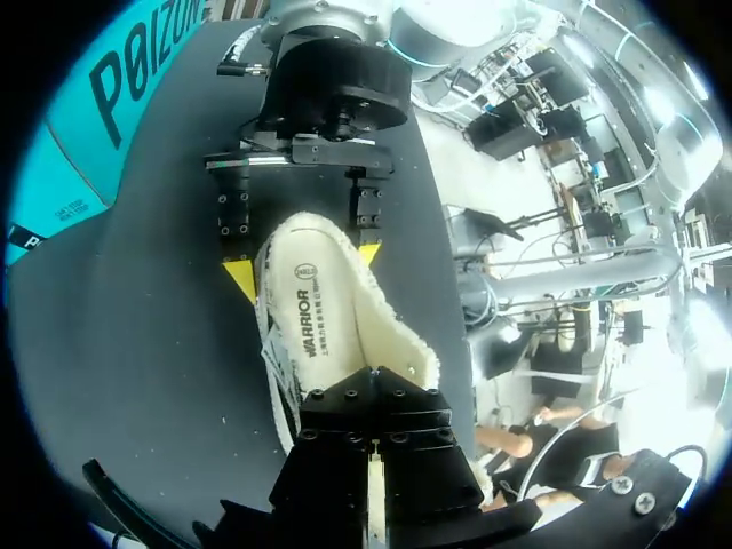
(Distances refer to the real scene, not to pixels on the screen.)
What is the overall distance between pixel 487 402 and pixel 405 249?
164.4cm

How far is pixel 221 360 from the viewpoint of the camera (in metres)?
0.17

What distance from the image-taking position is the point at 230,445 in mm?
147

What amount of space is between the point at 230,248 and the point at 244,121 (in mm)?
173

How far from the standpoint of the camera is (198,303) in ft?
0.54

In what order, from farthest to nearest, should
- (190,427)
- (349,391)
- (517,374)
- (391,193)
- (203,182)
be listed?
(517,374) > (391,193) > (203,182) > (190,427) > (349,391)

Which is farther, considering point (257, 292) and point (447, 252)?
point (447, 252)

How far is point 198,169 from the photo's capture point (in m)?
0.18

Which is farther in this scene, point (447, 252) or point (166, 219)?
point (447, 252)

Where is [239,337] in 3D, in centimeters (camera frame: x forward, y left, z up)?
(17.7, 10.6, -5.4)

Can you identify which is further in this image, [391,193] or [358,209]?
[391,193]

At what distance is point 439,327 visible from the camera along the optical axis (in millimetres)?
286

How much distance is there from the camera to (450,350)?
0.29m

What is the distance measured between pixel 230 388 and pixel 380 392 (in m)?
0.15

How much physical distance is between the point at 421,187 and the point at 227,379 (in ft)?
1.08

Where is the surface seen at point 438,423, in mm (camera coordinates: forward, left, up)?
(70, -25, -52)

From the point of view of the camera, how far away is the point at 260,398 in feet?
0.57

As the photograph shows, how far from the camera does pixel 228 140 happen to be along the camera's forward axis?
0.647ft

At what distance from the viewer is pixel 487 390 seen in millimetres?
1389

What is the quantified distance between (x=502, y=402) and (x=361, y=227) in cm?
195.7

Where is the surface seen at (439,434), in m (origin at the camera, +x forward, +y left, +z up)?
(0.064, -0.024, -0.052)

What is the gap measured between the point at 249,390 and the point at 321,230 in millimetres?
146

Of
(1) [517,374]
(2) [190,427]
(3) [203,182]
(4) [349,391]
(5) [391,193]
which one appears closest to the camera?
(4) [349,391]
